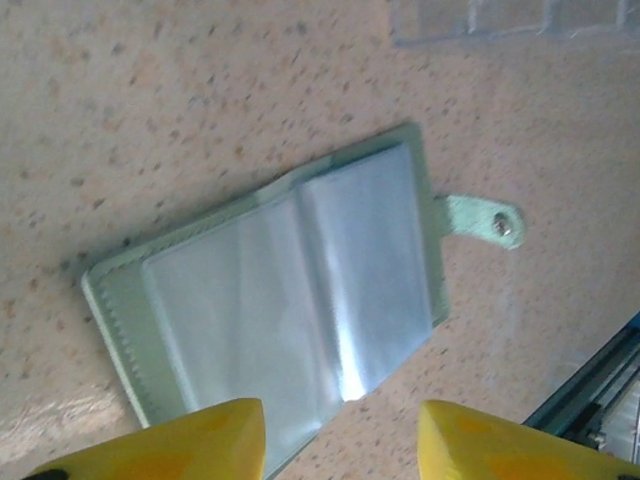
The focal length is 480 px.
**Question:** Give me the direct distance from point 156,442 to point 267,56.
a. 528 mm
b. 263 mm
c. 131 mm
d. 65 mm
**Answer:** c

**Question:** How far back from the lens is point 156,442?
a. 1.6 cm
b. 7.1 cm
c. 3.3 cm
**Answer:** b

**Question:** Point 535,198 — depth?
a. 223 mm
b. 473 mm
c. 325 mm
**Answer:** c

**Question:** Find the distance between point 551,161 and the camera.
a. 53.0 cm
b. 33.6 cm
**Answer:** b

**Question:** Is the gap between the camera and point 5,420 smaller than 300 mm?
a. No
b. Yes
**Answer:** b

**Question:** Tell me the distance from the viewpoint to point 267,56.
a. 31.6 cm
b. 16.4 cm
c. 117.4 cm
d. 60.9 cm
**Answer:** b

